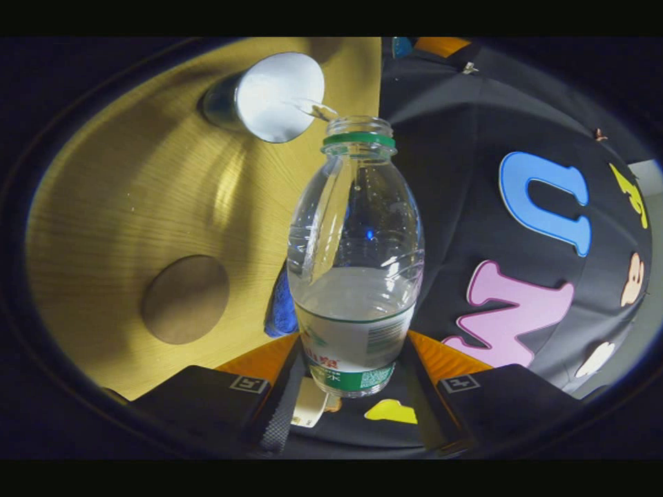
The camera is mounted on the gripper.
- More than 40 millimeters wide: is that true of the bottle at (356, 244)? Reply YES or NO.
- YES
